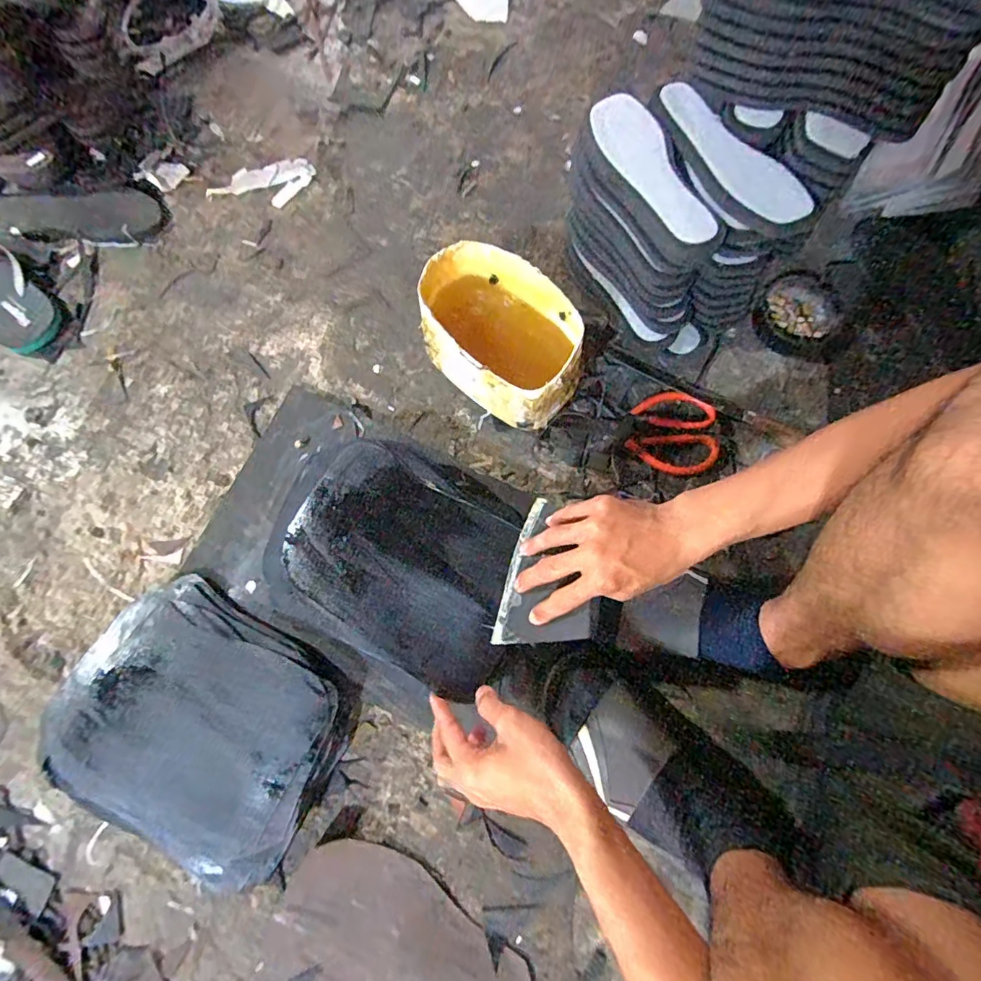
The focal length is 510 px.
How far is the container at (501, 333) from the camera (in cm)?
59.6
